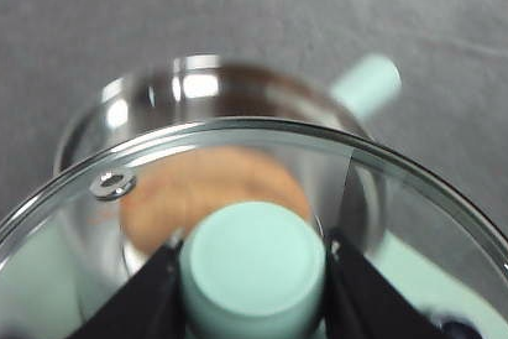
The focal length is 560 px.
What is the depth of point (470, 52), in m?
0.609
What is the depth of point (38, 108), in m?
0.479
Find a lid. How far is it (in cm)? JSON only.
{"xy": [78, 239], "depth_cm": 16.9}
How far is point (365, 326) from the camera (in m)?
0.085
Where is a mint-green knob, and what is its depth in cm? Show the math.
Pixel: (251, 261)
Edges: (182, 282), (323, 282)
Span in pixels = 323 - 182 = 141 px
Actual span ~ 2.7 cm
Distance from the camera = focal length * actual span / span in pixels = 560 * 2.7 / 141 = 10.7 cm
